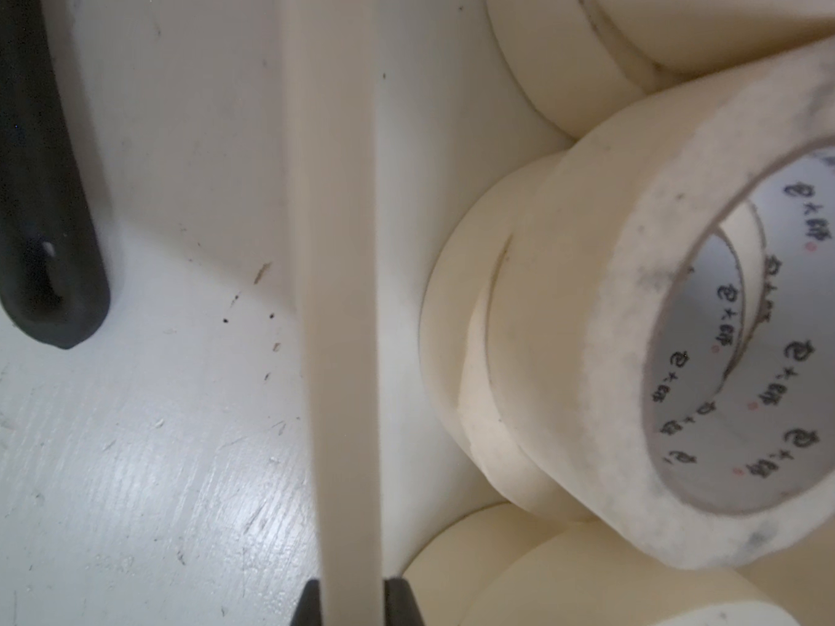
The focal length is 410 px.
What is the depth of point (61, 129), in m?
0.105
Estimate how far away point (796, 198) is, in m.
0.109
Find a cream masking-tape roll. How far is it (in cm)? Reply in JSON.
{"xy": [813, 131], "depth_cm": 8.1}
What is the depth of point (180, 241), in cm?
12.7
